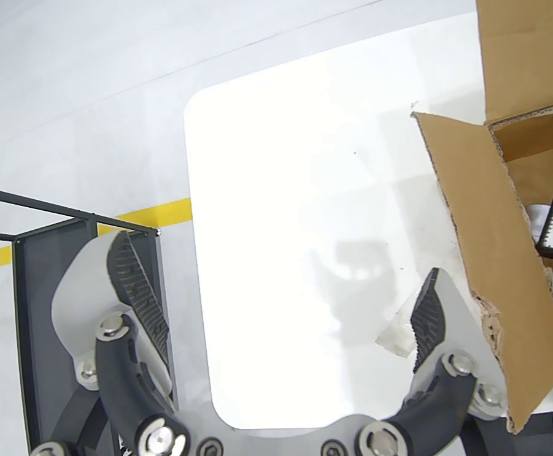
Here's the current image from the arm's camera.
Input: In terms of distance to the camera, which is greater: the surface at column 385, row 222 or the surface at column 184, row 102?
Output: surface at column 184, row 102
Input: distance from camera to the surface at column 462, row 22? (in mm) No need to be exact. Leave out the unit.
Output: 466
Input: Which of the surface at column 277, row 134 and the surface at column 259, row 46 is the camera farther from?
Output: surface at column 259, row 46
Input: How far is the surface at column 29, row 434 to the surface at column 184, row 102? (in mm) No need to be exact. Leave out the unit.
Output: 1374
